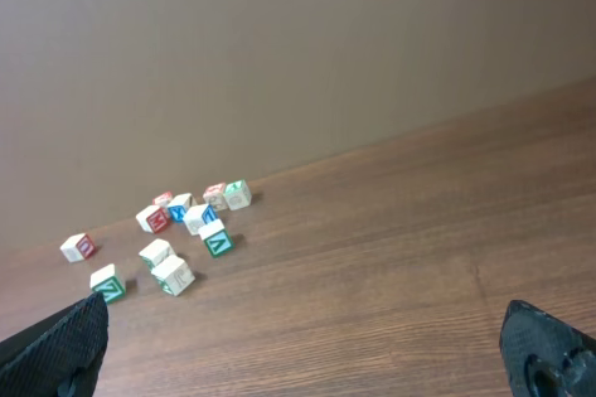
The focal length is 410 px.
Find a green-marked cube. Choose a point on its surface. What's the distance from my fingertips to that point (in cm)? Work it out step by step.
Where the fingertips would meet: at (303, 319), depth ≈ 9.5 cm
Green-marked cube: at (214, 235), depth ≈ 50.1 cm
Forward = object depth - fingertip depth = 50.1 - 9.5 = 40.6 cm
Right of the fingertips ≈ -11.0 cm
Down from the fingertips ≈ 4.6 cm
Straight-line distance = √(forward² + right² + down²) = √(40.6² + (-11.0)² + 4.6²) = 42.3 cm
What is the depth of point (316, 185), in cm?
58.3
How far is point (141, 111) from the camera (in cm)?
63.9
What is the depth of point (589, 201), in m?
0.367
